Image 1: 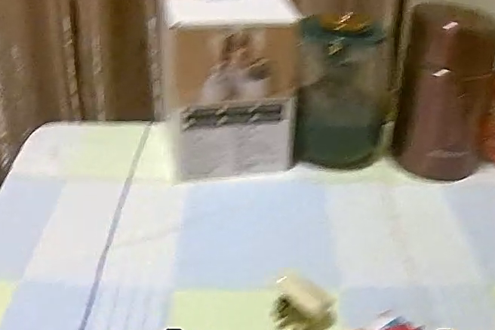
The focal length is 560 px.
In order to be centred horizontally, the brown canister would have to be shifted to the left.
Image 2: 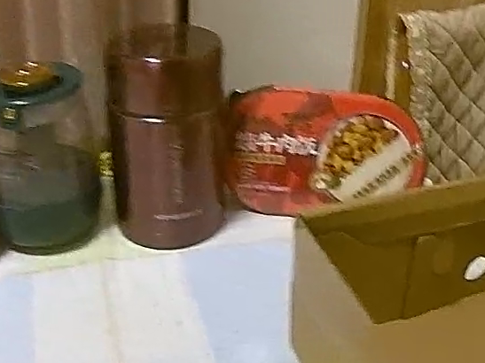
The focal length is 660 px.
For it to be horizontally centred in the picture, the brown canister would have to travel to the right.
